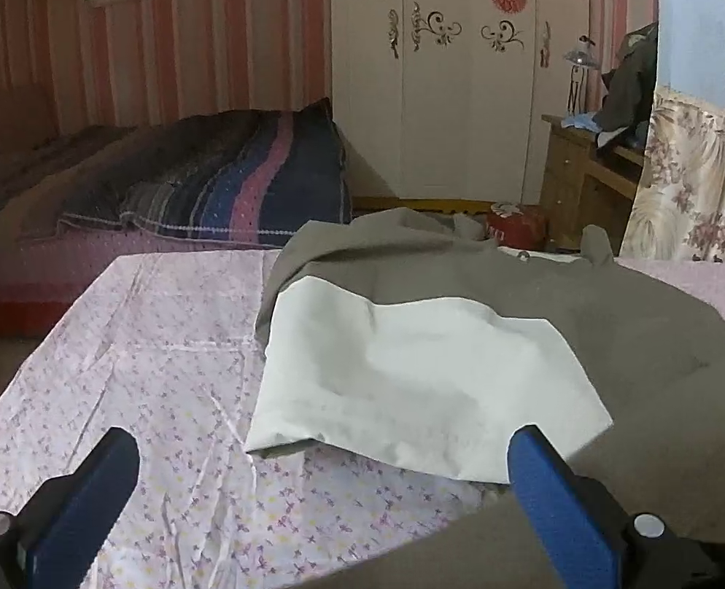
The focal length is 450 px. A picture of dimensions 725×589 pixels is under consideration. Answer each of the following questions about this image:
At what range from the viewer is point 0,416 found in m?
0.260

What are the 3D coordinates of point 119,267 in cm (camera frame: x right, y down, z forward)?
(-28.6, -3.3, 47.9)

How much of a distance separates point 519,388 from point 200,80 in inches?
127.03

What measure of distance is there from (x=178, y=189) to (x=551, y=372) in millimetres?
1351

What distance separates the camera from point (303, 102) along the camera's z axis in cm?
293.4

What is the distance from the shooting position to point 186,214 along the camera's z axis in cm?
124.7

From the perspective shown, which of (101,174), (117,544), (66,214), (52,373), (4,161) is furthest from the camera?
(4,161)

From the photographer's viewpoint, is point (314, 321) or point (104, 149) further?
point (104, 149)

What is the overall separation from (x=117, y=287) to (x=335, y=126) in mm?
2197

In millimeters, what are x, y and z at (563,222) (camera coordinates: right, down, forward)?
(950, -338, 1958)

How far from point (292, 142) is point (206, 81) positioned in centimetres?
135.8

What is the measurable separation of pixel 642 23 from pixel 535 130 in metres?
1.011

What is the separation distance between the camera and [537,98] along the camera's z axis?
7.923 ft

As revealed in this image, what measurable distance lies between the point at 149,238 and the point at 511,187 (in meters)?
2.210

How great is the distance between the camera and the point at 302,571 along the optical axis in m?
0.197

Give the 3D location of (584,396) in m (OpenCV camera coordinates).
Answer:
(0.111, 0.049, 0.200)

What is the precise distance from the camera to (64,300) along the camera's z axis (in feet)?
4.358

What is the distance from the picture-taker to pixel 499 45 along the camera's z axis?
2.264 m

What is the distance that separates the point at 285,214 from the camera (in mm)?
1266

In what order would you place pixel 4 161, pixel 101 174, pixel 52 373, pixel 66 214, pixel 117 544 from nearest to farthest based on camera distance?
1. pixel 117 544
2. pixel 52 373
3. pixel 66 214
4. pixel 101 174
5. pixel 4 161

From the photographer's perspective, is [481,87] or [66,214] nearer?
[66,214]

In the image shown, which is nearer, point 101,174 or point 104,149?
point 101,174

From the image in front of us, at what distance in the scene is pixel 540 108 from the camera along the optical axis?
2.445 meters
